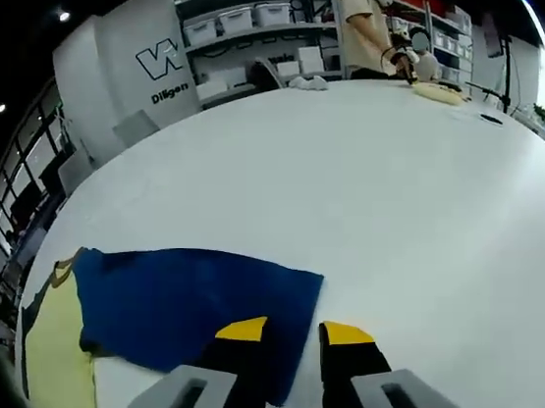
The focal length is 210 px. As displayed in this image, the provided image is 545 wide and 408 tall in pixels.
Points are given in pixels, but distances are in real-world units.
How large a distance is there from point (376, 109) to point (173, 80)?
2369 millimetres

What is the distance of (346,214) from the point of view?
0.177m

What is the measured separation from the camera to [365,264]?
135 mm

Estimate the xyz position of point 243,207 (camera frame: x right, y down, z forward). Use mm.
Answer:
(-31, 3, 216)

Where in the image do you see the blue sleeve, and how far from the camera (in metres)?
(190,300), 0.140 metres

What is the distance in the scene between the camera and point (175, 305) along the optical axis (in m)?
0.139

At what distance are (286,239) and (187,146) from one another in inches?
15.07

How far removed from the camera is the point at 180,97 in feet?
6.626

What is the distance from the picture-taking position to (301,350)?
98 mm

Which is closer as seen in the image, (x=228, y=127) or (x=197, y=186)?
(x=197, y=186)

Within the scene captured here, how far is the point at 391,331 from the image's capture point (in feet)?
0.306

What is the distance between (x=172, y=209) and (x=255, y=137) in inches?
7.92

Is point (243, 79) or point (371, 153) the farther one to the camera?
point (243, 79)

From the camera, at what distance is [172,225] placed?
0.732 ft

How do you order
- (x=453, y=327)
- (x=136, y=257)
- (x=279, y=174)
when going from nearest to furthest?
1. (x=453, y=327)
2. (x=136, y=257)
3. (x=279, y=174)

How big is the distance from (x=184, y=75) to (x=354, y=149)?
2446 millimetres

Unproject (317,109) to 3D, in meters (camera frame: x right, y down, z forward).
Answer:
(0.103, -0.231, 0.454)

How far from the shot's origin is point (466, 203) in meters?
0.150
